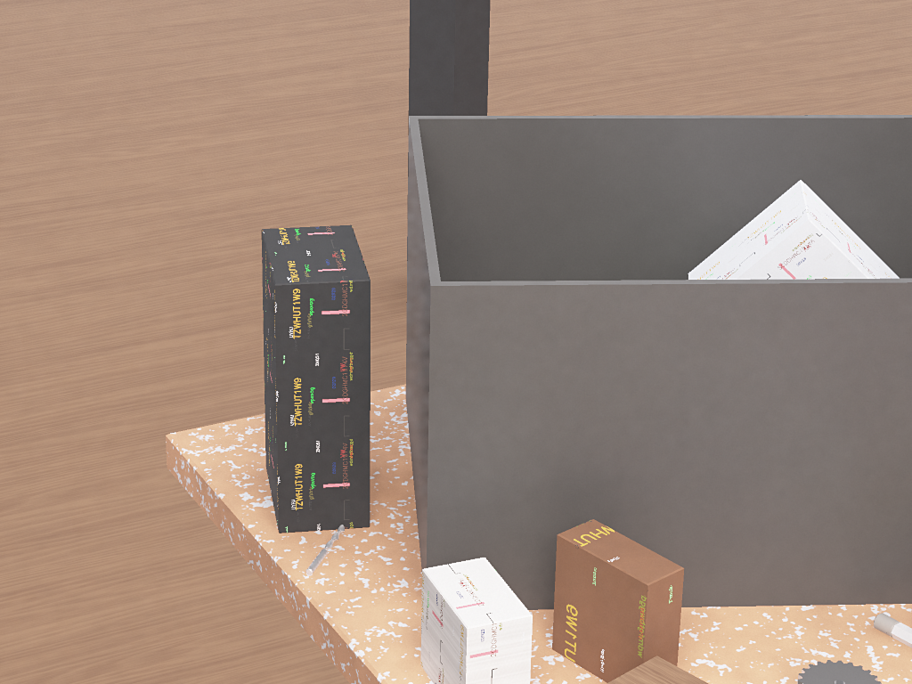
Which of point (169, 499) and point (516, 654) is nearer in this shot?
point (516, 654)

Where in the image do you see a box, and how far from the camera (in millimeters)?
(473, 626), 1241 millimeters

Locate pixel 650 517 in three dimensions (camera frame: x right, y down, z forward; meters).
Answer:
(0.119, 0.107, 1.363)

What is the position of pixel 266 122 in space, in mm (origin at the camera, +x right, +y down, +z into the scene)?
(-374, -434, 4400)

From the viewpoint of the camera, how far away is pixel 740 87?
15.272 feet

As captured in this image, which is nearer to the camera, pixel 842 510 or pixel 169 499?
pixel 842 510

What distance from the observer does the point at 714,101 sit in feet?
14.98

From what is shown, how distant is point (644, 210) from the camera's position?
159.5 centimetres

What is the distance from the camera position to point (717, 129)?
1.57m

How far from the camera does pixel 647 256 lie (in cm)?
161.0

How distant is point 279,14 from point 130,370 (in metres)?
1.88

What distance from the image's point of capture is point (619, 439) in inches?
52.72

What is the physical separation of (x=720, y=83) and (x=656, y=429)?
11.229 feet

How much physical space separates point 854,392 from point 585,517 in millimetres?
179

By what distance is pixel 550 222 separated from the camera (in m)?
1.59

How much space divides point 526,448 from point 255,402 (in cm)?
196.5

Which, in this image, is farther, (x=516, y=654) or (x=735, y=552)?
(x=735, y=552)

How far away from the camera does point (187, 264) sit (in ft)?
12.26
